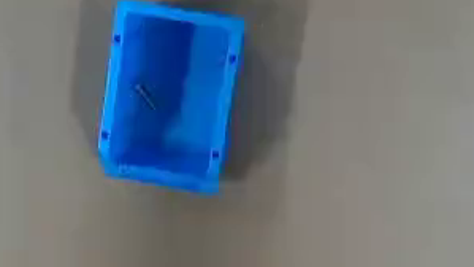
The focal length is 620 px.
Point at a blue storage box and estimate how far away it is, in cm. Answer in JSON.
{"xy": [173, 64], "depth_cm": 61.5}
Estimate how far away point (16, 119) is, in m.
0.638
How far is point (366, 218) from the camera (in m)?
0.627
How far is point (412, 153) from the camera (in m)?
0.613
